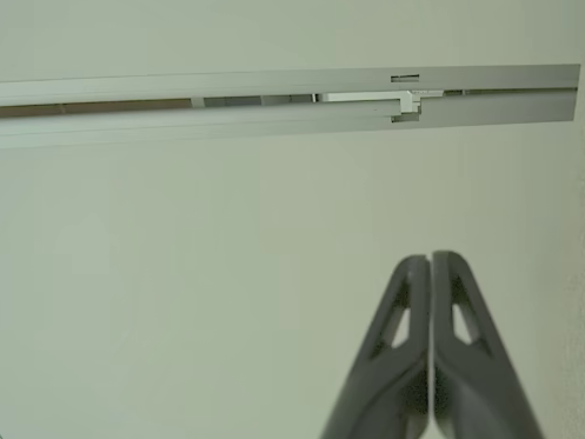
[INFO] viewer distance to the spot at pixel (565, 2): 63.2 centimetres
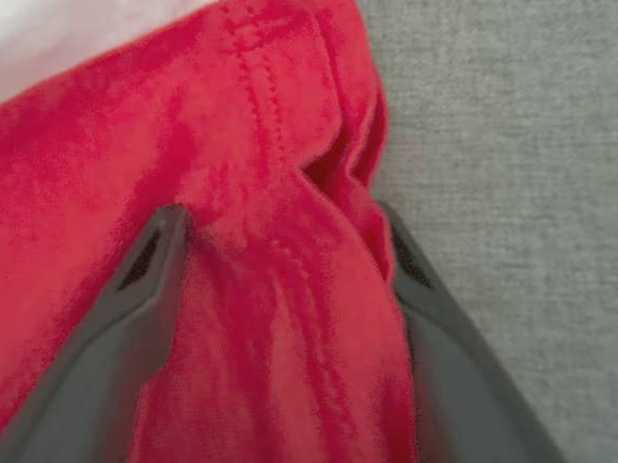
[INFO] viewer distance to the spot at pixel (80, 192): 10.1 centimetres
